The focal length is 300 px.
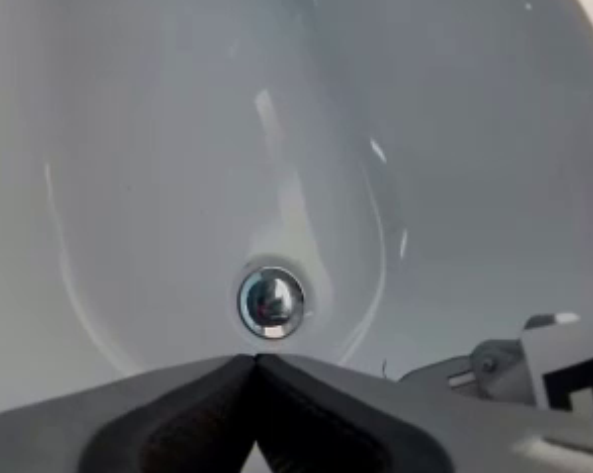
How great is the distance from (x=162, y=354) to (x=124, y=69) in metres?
0.29

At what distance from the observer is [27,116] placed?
0.19m

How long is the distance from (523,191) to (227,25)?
404 millimetres

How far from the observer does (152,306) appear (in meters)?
0.24

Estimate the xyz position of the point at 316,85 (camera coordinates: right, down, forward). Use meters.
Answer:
(0.030, -0.199, 0.376)

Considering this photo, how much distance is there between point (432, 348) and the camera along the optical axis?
332 mm

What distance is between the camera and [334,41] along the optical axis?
40.3 cm

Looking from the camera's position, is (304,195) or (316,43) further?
(316,43)

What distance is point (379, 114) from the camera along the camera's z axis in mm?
376

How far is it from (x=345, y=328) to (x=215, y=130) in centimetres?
25.1

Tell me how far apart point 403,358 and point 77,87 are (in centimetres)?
45.5

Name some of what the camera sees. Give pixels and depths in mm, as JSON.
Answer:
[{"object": "drain", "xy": [270, 300], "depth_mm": 289}]

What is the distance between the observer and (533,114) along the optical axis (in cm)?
26.3

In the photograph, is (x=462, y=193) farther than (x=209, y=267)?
Yes

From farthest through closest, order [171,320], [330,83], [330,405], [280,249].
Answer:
1. [330,83]
2. [280,249]
3. [171,320]
4. [330,405]

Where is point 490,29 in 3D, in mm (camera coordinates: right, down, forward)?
(225, -225, 273)

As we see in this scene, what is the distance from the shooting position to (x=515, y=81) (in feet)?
0.88

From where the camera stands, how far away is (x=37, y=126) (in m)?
0.20
